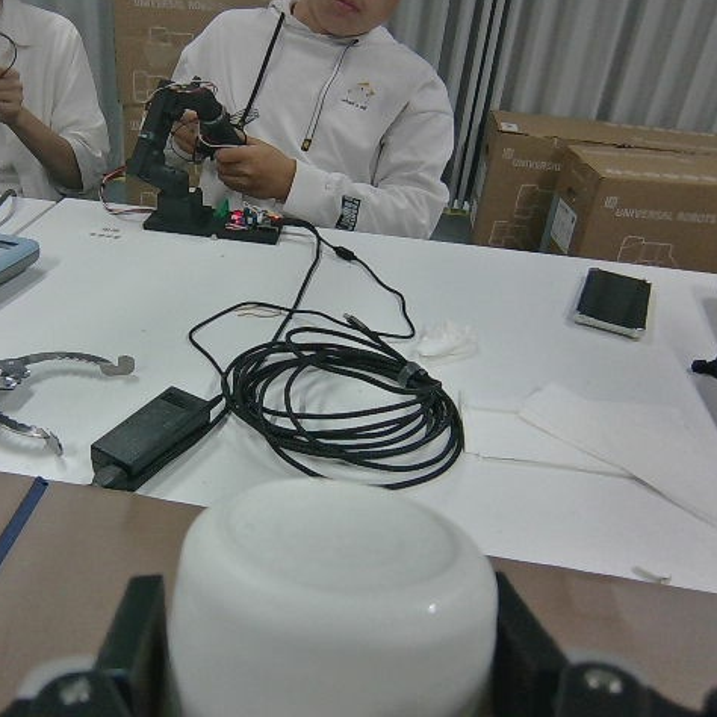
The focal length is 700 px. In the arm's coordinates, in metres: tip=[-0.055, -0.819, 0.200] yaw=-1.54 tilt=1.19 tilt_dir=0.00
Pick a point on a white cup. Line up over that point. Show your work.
White cup: at (332, 599)
Going straight down, the gripper lands at: (315, 607)
Error right in the image ≈ -0.004 m
Error up in the image ≈ -0.039 m
Image right, in the arm's axes = (cos(yaw), sin(yaw)) = (cos(-1.54), sin(-1.54)) = (0.031, -1.000)
Image up, in the arm's axes = (-sin(yaw), cos(yaw)) = (1.000, 0.031)
Move = error right × image right + error up × image up = -0.004 × (0.031, -1.000) + (-0.039) × (1.000, 0.031) = (-0.039, 0.003) m
New position = tip + move = (-0.055, -0.819) + (-0.039, 0.003) = (-0.094, -0.816) m
Distance to move = √((-0.039)² + 0.003²) = 0.039 m
Lined up before moving (within 0.02 m)? 0.039 ≥ 0.02, so no
